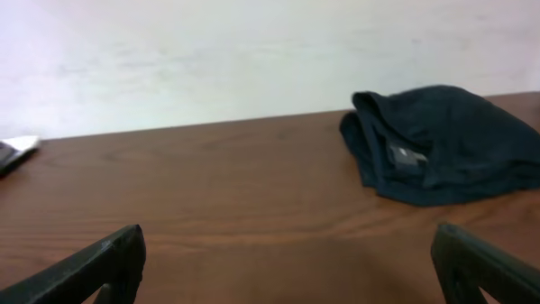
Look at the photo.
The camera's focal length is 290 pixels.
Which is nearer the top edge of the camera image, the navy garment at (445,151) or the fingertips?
The navy garment at (445,151).
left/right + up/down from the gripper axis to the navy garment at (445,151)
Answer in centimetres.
Right: 21.6 cm / down: 10.7 cm.
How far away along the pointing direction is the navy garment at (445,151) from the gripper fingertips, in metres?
Approx. 0.284 m.
